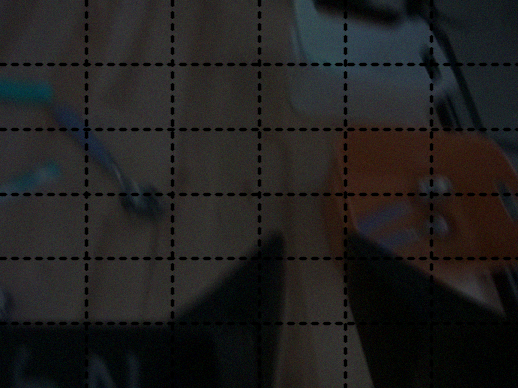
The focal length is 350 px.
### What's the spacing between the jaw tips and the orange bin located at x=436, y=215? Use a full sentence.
The distance separating the orange bin located at x=436, y=215 from the fingertips is 32.6 cm.

